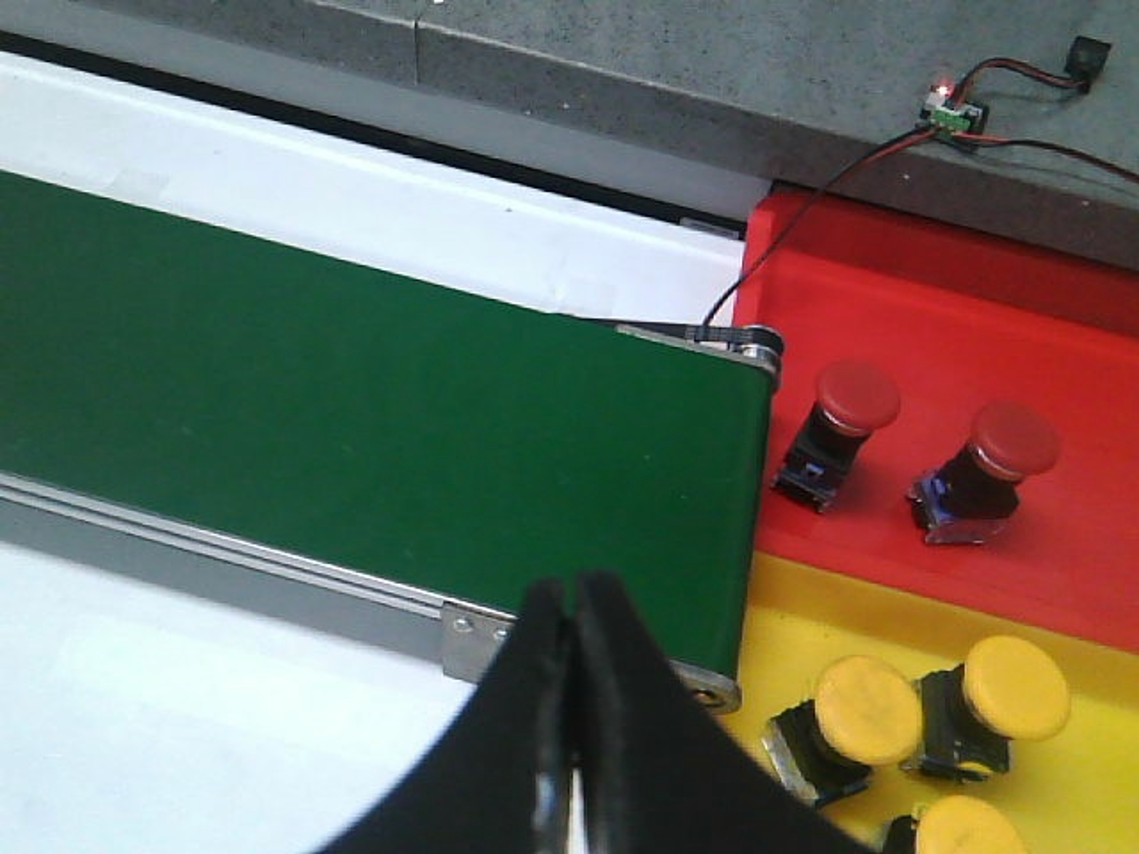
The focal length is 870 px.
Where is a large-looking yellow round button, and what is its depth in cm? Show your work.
Location: (867, 710)
Endpoints: (868, 657), (868, 764)
Span in the image = 764 - 657 = 107 px
Physical span ≈ 3.6 cm
Depth = focal length × physical span / span in the image = 870 × 3.6 / 107 = 29.3 cm
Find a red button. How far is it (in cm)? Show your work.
Location: (856, 392)
Endpoints: (828, 365), (887, 425)
Span in the image = √((887 - 828)² + (425 - 365)²) = 84 px
Physical span ≈ 3.6 cm
Depth = focal length × physical span / span in the image = 870 × 3.6 / 84 = 37.3 cm
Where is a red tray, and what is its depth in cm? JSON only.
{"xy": [864, 276], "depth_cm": 54.4}
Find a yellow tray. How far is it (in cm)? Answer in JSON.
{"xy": [1070, 790], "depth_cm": 37.1}
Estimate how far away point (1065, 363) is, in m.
0.52
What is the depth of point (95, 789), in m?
0.34
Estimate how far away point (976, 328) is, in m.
0.53
